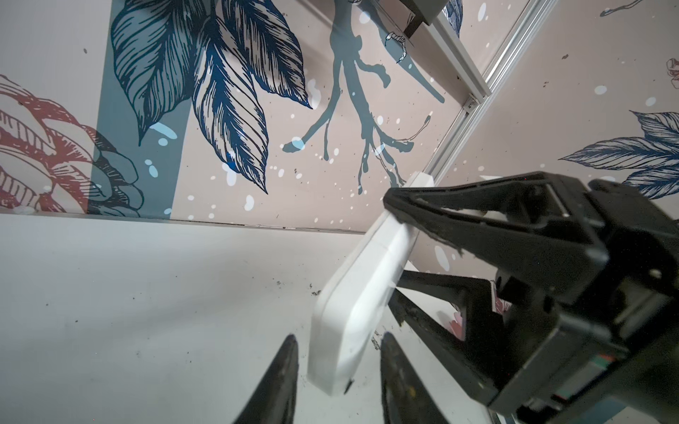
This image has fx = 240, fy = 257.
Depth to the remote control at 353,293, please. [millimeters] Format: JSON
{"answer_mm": 87}
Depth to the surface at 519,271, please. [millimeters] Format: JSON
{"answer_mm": 88}
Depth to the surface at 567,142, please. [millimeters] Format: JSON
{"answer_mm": 476}
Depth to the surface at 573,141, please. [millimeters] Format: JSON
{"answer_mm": 469}
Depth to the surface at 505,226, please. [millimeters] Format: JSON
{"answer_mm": 91}
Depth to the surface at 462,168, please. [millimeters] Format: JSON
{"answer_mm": 623}
